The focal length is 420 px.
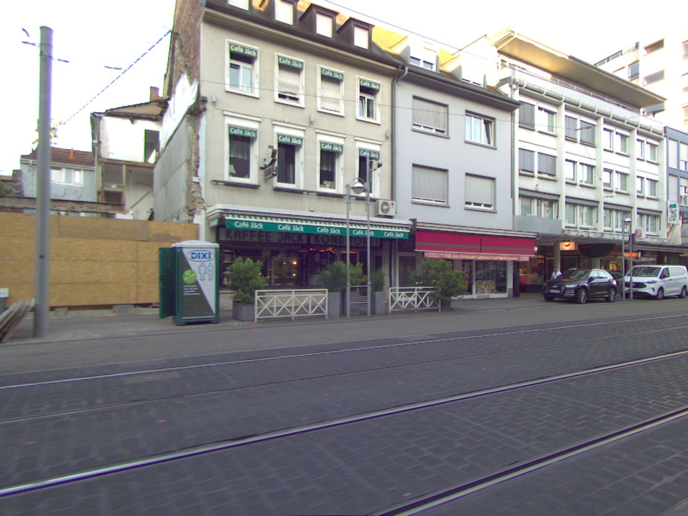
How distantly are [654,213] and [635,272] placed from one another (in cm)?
1317

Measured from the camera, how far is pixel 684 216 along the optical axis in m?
43.9

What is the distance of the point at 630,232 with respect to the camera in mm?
28720

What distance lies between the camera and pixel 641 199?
32653mm

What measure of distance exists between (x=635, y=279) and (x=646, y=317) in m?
15.2

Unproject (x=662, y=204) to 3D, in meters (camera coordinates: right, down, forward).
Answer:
(26.27, -4.10, 33.63)

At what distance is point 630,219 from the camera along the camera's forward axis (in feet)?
94.5

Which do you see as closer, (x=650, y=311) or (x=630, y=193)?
(x=650, y=311)

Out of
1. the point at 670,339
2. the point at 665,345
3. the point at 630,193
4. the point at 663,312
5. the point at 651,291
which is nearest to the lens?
the point at 665,345

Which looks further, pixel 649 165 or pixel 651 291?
pixel 649 165

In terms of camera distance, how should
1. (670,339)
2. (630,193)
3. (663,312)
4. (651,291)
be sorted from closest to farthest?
(670,339), (663,312), (651,291), (630,193)

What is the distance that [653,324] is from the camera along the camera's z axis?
10.4 meters

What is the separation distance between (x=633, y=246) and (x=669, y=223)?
1011cm

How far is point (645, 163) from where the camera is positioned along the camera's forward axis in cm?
3302

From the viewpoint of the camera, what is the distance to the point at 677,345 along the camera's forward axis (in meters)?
7.71

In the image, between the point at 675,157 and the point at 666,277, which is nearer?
the point at 666,277

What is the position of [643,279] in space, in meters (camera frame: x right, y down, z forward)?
(17.48, 1.17, 23.73)

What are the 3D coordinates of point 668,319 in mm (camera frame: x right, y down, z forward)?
(8972, 1591, 11293)

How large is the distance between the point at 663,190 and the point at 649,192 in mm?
1280

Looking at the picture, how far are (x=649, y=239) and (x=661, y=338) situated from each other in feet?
87.6

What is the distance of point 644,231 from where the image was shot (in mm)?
31599

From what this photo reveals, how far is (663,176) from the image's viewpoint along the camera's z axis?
33700 millimetres

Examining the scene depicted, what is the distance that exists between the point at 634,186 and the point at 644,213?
131 inches
